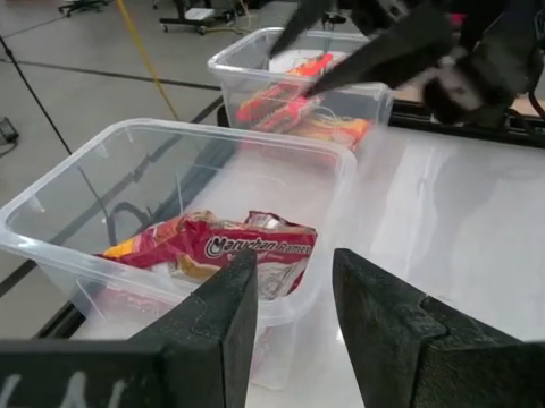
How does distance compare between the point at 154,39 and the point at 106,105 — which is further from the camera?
the point at 154,39

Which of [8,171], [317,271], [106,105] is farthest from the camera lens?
[106,105]

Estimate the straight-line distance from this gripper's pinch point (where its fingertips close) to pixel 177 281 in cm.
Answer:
12.7

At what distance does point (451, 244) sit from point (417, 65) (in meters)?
0.276

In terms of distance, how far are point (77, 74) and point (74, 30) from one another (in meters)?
1.550

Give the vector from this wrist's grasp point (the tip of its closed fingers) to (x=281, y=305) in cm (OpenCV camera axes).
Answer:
(-0.3, 3.5, 9.1)

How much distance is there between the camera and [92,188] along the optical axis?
356mm

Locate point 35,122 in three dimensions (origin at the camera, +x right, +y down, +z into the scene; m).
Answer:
(-1.674, -0.573, 2.544)

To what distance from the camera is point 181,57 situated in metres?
3.358

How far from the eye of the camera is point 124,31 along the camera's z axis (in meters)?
4.147

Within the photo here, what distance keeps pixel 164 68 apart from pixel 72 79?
79.4cm

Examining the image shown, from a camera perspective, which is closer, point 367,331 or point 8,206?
point 367,331

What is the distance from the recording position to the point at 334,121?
0.542m

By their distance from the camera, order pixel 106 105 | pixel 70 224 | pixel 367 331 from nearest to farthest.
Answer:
pixel 367 331 < pixel 70 224 < pixel 106 105

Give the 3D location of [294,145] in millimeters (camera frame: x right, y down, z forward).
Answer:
(19, -51, 324)

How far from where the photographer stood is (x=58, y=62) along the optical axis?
3457 millimetres

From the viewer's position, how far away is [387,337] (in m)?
0.071

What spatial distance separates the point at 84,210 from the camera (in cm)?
35.3

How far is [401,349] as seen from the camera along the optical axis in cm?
6.6

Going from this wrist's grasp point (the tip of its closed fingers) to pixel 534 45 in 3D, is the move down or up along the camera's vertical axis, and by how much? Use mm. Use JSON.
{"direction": "up", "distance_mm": 105}

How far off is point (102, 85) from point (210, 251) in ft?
10.589

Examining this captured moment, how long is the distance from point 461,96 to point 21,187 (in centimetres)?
230.2

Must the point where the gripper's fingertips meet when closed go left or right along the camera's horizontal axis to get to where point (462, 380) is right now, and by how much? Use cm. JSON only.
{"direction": "right", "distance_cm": 1.8}

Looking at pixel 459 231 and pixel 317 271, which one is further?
pixel 459 231

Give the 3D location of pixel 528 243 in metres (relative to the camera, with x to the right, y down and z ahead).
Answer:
(0.289, 0.044, 0.418)

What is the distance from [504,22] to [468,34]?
2.0cm

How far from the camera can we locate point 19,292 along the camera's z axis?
1.432 metres
